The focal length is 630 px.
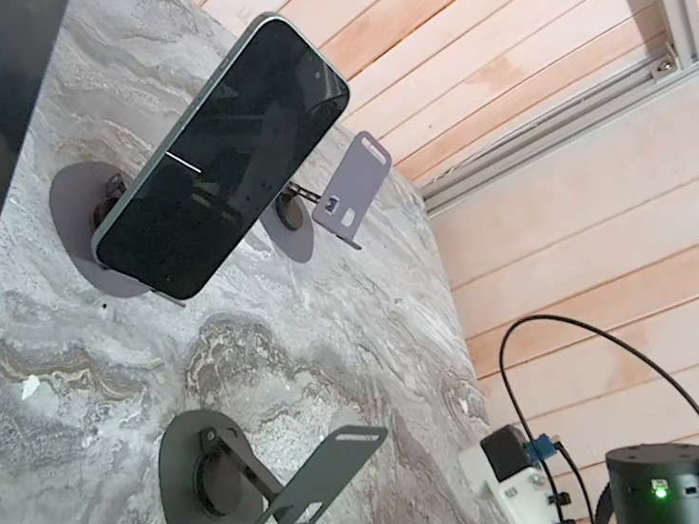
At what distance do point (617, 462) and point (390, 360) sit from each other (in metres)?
0.26

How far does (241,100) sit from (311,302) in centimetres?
25.7

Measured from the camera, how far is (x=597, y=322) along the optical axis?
801 millimetres

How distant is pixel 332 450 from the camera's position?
300mm

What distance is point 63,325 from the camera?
1.016ft

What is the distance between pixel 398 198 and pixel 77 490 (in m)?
0.59

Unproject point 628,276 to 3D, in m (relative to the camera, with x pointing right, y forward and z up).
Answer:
(0.331, 0.797, -0.015)

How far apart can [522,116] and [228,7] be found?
43.9 centimetres

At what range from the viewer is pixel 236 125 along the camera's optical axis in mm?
296

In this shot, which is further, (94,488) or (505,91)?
(505,91)

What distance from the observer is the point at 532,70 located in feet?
2.58

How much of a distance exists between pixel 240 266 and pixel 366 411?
0.17 metres

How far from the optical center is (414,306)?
2.351ft

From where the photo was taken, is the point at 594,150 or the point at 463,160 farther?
the point at 463,160

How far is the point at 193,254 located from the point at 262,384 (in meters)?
0.13

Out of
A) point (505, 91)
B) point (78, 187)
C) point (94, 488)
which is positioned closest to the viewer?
point (94, 488)

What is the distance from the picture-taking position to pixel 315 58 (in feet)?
0.98

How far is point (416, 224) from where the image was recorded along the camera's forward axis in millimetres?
836

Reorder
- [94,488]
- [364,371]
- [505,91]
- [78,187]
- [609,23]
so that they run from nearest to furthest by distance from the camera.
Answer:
[94,488] < [78,187] < [364,371] < [609,23] < [505,91]

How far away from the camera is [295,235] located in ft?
1.79

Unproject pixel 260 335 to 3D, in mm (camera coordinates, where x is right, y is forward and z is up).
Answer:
(-65, 448, -49)

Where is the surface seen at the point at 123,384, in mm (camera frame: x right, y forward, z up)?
(-121, 329, -61)

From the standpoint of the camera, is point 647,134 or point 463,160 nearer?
point 647,134
